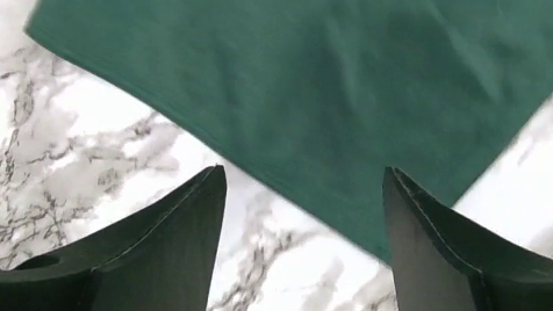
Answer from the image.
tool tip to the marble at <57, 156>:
180 millimeters
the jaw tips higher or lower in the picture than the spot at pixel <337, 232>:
higher
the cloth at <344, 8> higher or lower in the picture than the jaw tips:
higher
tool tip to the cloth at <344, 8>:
107 millimeters
